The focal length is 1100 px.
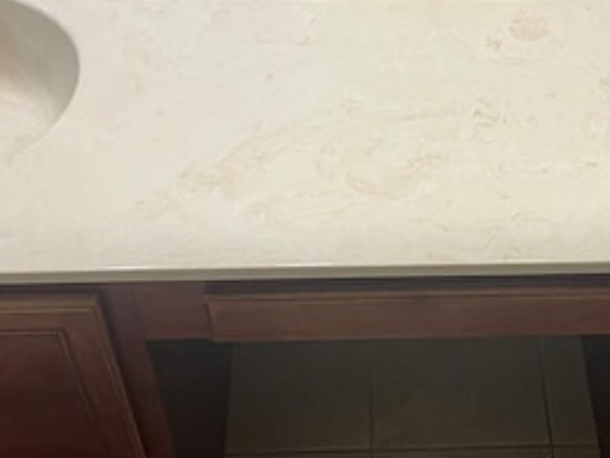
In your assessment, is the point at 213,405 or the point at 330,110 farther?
the point at 213,405

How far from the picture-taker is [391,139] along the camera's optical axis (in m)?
1.11

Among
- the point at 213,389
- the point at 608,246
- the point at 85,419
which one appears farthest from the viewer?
the point at 213,389

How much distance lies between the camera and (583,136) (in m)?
1.10

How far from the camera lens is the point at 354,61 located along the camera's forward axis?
1.20 meters

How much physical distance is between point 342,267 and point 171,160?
0.22 metres

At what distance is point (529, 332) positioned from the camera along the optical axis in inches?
44.1

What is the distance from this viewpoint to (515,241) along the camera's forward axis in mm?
1007

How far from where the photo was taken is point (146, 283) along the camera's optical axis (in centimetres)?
108

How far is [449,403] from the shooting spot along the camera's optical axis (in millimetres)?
1757

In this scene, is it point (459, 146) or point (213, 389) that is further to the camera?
point (213, 389)

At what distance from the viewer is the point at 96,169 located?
1.10 m

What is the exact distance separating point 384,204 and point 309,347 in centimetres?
83

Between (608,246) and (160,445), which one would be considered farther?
(160,445)

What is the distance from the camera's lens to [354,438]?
5.66 ft

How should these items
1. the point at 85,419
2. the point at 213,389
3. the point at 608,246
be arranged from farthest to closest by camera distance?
the point at 213,389
the point at 85,419
the point at 608,246

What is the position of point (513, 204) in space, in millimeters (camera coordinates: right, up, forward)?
(200, 24, 1041)

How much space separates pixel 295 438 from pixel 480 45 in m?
0.77

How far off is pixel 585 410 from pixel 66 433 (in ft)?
2.84

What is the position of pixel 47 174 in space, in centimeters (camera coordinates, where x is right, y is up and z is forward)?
(-24, 5, 109)

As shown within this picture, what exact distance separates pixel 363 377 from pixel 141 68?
77 centimetres

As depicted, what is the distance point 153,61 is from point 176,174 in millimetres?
175

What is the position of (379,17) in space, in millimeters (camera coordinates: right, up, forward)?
(86, 238, 1249)
